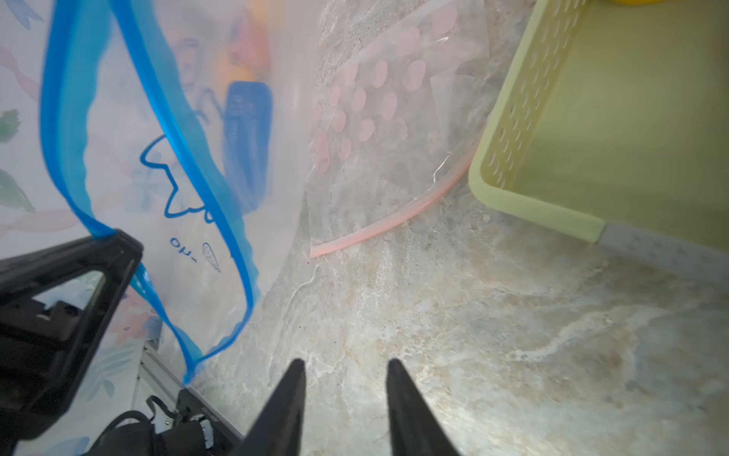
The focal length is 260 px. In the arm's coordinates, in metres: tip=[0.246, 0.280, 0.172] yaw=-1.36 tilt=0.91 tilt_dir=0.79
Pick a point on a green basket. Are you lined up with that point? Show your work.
Green basket: pixel (524, 137)
Where the gripper would land if it went straight down: (456, 332)
Error right in the image ≈ 0.070 m
Error up in the image ≈ 0.139 m
Image right, in the arm's axes = (cos(yaw), sin(yaw)) = (cos(-1.36), sin(-1.36)) = (0.209, -0.978)
Image up, in the arm's axes = (-sin(yaw), cos(yaw)) = (0.978, 0.209)
Move = error right × image right + error up × image up = 0.070 × (0.209, -0.978) + 0.139 × (0.978, 0.209) = (0.151, -0.039) m
Goal = tip + move = (0.246, 0.280) + (0.151, -0.039) = (0.397, 0.241) m
Distance to move = √(0.151² + (-0.039)²) = 0.156 m
Lined up (within 0.02 m)? 0.156 ≥ 0.02, so no
